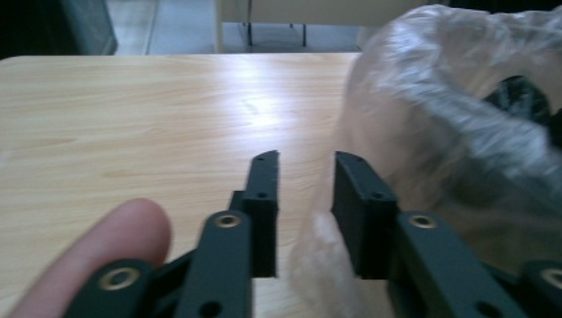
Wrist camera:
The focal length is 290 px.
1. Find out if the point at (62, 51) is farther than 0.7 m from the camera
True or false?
True.
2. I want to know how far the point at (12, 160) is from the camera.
Around 0.251 m.
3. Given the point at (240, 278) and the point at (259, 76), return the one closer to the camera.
The point at (240, 278).
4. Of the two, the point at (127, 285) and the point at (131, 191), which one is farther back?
The point at (131, 191).
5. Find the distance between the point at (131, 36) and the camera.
Around 1.981 m.
